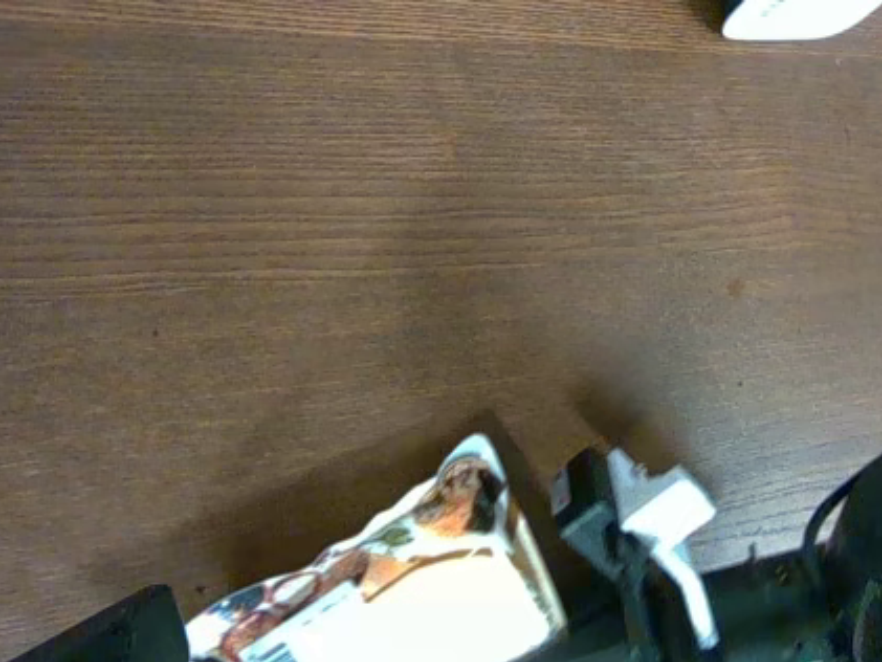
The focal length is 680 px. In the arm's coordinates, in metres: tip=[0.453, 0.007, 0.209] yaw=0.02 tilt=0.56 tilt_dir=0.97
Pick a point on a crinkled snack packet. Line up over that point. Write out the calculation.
Crinkled snack packet: pixel (344, 652)
Going straight down, the gripper lands at: (354, 448)
Gap right in the picture: about -0.006 m
Gap up in the picture: about -0.086 m
Picture right, in the arm's axes = (cos(yaw), sin(yaw)) = (cos(0.02), sin(0.02)) = (1.000, 0.020)
Picture up, in the arm's axes = (-sin(yaw), cos(yaw)) = (-0.020, 1.000)
Move = gap right * picture right + gap up * picture up = -0.006 * (1.000, 0.020) + (-0.086) * (-0.020, 1.000) = (-0.004, -0.086) m
Goal = tip + move = (0.453, 0.007) + (-0.004, -0.086) = (0.449, -0.079) m
Distance to move = sqrt((-0.004)^2 + (-0.086)^2) = 0.086 m
Lined up already (within 0.02 m)? 0.086 >= 0.02, so no
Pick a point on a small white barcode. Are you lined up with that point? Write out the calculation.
Small white barcode: pixel (275, 660)
Going straight down, the gripper lands at: (354, 448)
Gap right in the picture: about -0.034 m
Gap up in the picture: about -0.086 m
Picture right, in the arm's axes = (cos(yaw), sin(yaw)) = (cos(0.02), sin(0.02)) = (1.000, 0.020)
Picture up, in the arm's axes = (-sin(yaw), cos(yaw)) = (-0.020, 1.000)
Move = gap right * picture right + gap up * picture up = -0.034 * (1.000, 0.020) + (-0.086) * (-0.020, 1.000) = (-0.032, -0.087) m
Goal = tip + move = (0.453, 0.007) + (-0.032, -0.087) = (0.421, -0.080) m
Distance to move = sqrt((-0.032)^2 + (-0.087)^2) = 0.093 m
Lined up (within 0.02 m)? 0.093 >= 0.02, so no
